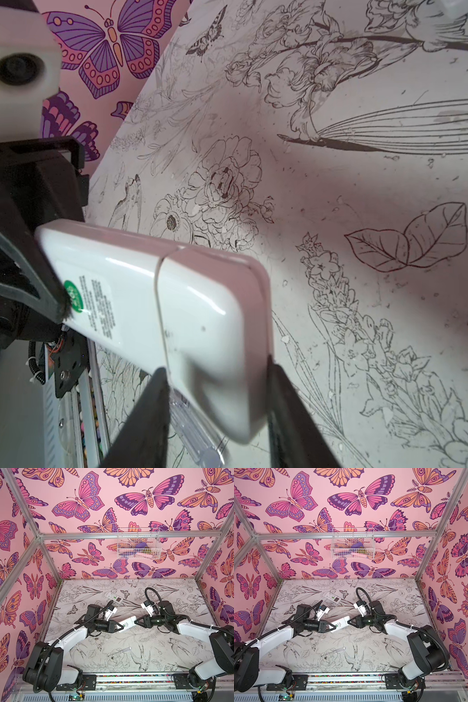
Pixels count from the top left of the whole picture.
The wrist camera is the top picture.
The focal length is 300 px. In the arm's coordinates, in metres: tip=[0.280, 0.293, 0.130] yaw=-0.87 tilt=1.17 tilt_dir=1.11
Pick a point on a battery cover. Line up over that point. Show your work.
Battery cover: at (212, 322)
Where the gripper would land: (213, 383)
Gap right in the image ≈ 0.012 m
Gap up in the image ≈ 0.014 m
Image right, in the arm's axes = (cos(yaw), sin(yaw)) = (cos(-0.87), sin(-0.87)) = (0.645, -0.764)
Image up, in the arm's axes = (-sin(yaw), cos(yaw)) = (0.764, 0.645)
Move = gap right × image right + gap up × image up = 0.012 × (0.645, -0.764) + 0.014 × (0.764, 0.645) = (0.018, 0.000) m
Target = tip + move = (0.280, 0.293) + (0.018, 0.000) = (0.298, 0.293) m
Distance to move = √(0.018² + 0.000²) = 0.018 m
Lined up before moving (within 0.02 m)? 0.018 < 0.02, so yes
